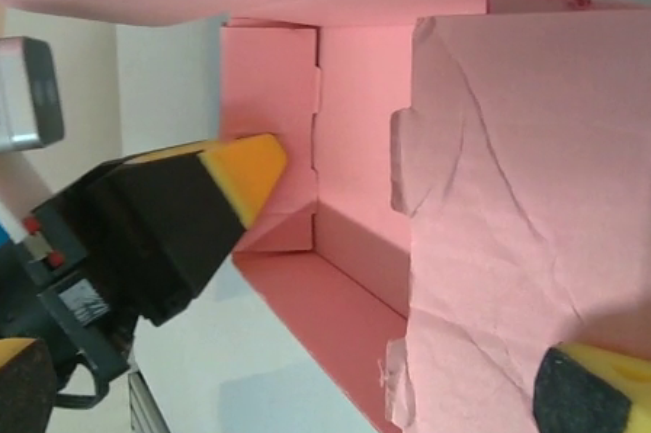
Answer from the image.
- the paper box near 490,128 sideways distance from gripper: right by 3.4 cm
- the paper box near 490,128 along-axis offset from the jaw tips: 2.3 cm
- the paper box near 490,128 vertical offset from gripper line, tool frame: up by 3.3 cm
